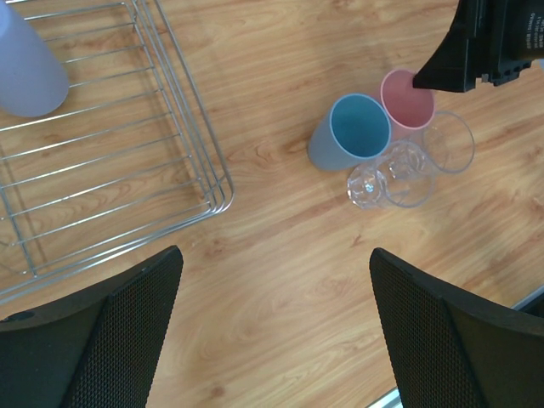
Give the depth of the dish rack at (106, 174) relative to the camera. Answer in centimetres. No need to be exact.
About 39 centimetres
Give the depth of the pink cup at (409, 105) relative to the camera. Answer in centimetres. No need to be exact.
About 43 centimetres
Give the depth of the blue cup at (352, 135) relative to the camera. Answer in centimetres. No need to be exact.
About 44 centimetres
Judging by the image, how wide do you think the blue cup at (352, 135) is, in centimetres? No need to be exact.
About 8 centimetres
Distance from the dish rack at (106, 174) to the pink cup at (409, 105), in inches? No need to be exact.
About 15 inches
